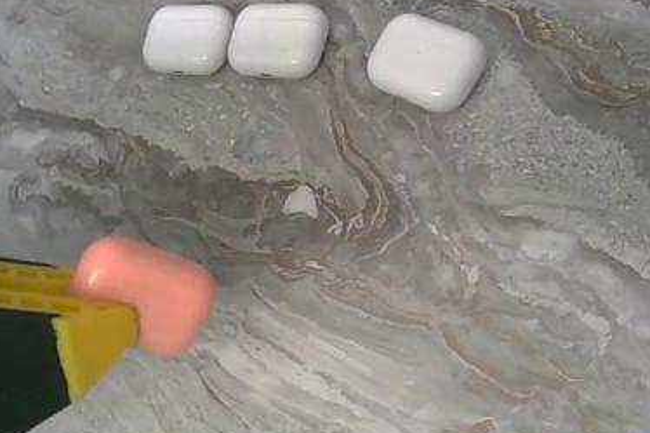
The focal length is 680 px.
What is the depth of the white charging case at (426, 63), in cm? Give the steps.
Real size ≈ 4.2 cm
Endpoints: (411, 101), (442, 23)
Size in pixels = √((442 − 411)² + (101 − 23)²) = 84 px
Distance = focal length × real size / size in pixels = 680 × 4.2 / 84 = 34.0 cm
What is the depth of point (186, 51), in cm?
41.4
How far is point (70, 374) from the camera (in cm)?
25.4
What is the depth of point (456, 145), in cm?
34.9
